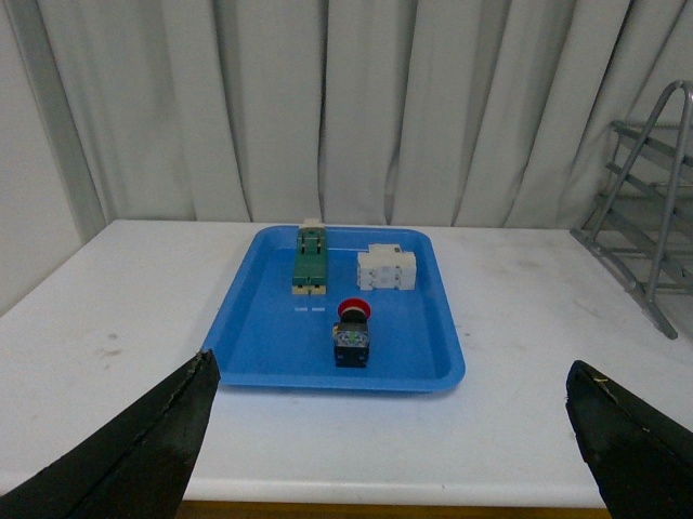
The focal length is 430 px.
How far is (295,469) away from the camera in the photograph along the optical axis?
360mm

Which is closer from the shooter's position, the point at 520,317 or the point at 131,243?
the point at 520,317

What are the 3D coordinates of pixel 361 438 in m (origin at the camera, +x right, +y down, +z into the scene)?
(0.014, 0.156, 0.389)

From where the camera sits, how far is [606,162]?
2.158 feet

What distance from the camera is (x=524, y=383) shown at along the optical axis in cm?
45.2

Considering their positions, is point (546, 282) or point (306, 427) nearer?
point (306, 427)

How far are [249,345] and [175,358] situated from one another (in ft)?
0.261

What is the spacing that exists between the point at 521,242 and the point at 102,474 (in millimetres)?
748

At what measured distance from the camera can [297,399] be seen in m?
0.426

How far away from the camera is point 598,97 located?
24.18 inches

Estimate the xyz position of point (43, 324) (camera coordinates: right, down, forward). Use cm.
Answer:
(-36.1, 7.1, 51.1)

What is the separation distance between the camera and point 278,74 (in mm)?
600

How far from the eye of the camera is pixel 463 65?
0.590 metres

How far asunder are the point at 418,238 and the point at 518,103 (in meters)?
0.241

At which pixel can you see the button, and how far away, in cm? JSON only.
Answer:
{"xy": [352, 333], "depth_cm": 45.7}

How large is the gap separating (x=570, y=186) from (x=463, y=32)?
0.299 metres

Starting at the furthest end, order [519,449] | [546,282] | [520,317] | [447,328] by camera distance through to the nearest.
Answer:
[546,282] → [520,317] → [447,328] → [519,449]

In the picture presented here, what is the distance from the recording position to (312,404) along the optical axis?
0.421 meters
